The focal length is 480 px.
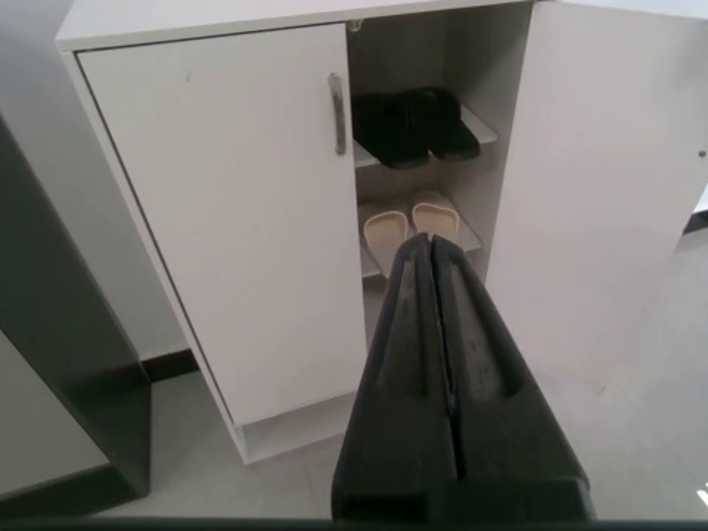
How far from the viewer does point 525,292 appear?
1.980ft

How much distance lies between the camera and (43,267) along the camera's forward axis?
54.9cm

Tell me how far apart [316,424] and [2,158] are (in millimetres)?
515

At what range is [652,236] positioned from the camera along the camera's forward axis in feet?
1.590

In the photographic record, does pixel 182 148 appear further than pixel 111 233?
No

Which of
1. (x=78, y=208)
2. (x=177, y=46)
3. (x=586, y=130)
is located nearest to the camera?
(x=177, y=46)

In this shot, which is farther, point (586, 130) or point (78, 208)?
point (78, 208)

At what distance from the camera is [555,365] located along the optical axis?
649mm

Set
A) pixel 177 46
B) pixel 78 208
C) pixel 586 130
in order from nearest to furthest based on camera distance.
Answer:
1. pixel 177 46
2. pixel 586 130
3. pixel 78 208

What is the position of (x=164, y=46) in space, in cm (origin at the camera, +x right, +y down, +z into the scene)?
(-13.3, -15.5, 35.3)

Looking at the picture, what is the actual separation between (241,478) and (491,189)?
0.531 m

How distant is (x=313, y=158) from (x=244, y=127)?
6.6 cm

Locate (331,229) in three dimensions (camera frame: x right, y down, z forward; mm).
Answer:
(-22, -37, 494)

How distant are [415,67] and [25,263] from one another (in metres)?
0.496

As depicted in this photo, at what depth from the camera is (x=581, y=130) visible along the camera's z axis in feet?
1.500

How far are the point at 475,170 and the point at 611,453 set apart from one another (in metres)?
0.486

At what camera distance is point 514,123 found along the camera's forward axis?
48.7cm

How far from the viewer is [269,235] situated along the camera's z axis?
47.6 cm

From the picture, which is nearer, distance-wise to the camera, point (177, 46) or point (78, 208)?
point (177, 46)

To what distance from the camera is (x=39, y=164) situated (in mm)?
573

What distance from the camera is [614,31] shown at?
0.396 metres

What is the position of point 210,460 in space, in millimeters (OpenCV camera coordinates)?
(-210, 288, 722)

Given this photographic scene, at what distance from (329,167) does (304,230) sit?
72 mm
